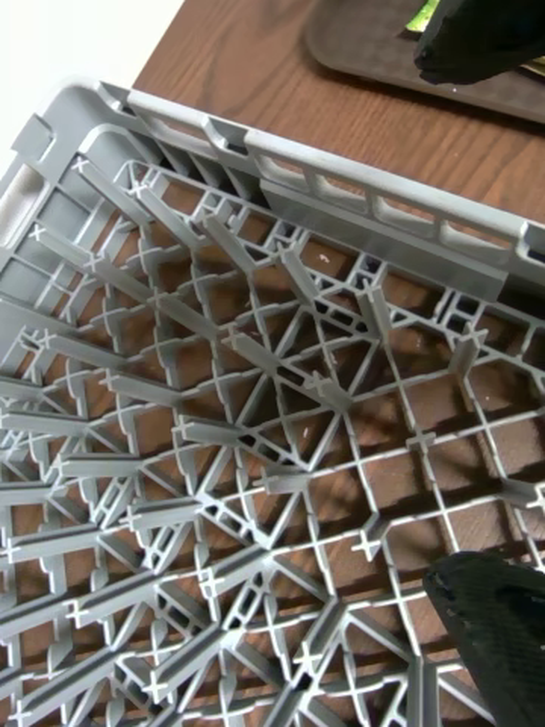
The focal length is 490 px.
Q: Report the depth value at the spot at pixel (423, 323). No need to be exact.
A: 31 cm, roughly.
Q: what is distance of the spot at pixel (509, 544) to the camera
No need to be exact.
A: It's roughly 28 cm from the lens.
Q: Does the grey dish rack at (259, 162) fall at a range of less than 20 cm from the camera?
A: no
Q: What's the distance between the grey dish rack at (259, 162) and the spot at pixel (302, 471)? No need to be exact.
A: Close to 19 cm.
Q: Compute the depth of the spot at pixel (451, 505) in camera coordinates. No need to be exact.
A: I'd say 29 cm.
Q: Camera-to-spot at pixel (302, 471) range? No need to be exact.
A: The depth is 31 cm.
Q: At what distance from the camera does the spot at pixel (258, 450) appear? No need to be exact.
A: 32 cm from the camera.
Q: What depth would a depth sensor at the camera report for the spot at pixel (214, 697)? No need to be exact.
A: The depth is 31 cm.
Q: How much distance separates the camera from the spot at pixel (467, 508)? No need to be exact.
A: Roughly 29 cm from the viewpoint.
